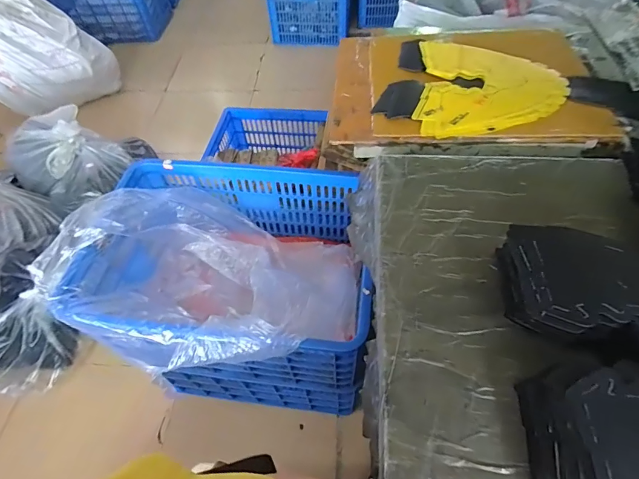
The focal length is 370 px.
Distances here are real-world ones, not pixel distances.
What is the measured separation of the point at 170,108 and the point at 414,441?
82.11 inches

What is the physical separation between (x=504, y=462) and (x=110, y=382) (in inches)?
50.36

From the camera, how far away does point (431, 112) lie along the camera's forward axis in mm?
646

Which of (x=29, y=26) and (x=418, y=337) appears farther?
(x=29, y=26)

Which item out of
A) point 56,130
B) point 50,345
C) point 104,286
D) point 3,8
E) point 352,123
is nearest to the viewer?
point 352,123

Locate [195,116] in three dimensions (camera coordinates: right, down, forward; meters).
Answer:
(-0.670, -0.666, 2.027)

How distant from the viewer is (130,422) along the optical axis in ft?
4.173

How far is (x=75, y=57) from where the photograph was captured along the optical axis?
5.725 ft

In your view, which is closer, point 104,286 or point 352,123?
point 352,123

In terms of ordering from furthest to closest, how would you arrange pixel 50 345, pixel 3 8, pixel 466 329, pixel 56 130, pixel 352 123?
1. pixel 3 8
2. pixel 56 130
3. pixel 50 345
4. pixel 352 123
5. pixel 466 329

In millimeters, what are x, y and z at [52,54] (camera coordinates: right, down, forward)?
(-1211, -841, 1697)

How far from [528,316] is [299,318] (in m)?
0.363

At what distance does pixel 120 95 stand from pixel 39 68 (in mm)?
369

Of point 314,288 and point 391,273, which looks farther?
point 314,288

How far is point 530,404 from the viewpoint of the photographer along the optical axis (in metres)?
0.378

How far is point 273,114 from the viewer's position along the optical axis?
1.282 meters

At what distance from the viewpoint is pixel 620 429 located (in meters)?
0.339

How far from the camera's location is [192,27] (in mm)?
2297

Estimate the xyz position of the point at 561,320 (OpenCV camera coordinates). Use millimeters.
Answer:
(238, 80, 368)

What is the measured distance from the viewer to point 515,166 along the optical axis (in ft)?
1.833

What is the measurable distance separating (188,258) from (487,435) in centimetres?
74.0

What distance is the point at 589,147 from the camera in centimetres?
60.7

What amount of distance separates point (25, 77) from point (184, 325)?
1785 mm
